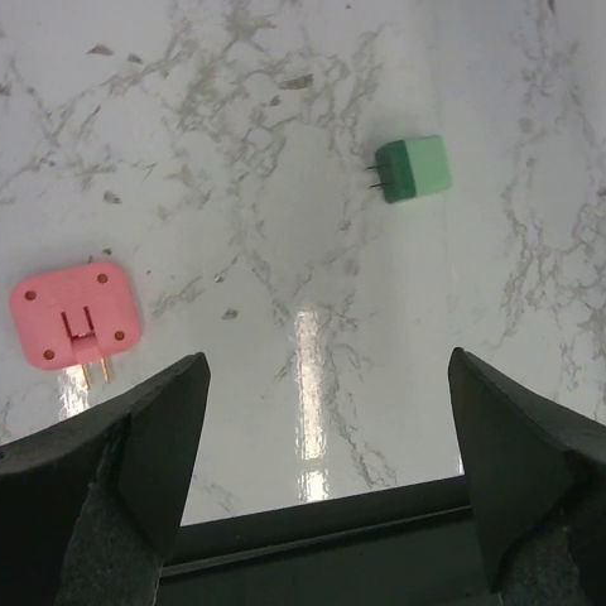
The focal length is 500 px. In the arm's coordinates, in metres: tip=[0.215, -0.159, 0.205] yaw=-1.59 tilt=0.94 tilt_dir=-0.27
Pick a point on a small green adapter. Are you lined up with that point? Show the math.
Small green adapter: at (413, 167)
Spot straight below the gripper: (236, 337)
Gap right in the image ≈ 0.118 m
Gap up in the image ≈ 0.118 m
Image right, in the arm's axes = (cos(yaw), sin(yaw)) = (cos(-1.59), sin(-1.59)) = (-0.019, -1.000)
Image up, in the arm's axes = (-sin(yaw), cos(yaw)) = (1.000, -0.019)
Move = gap right × image right + gap up × image up = 0.118 × (-0.019, -1.000) + 0.118 × (1.000, -0.019) = (0.116, -0.120) m
Target = tip + move = (0.215, -0.159) + (0.116, -0.120) = (0.331, -0.279) m
Length of the move = √(0.116² + (-0.120)²) = 0.167 m
Lined up (within 0.02 m)? 0.167 ≥ 0.02, so no
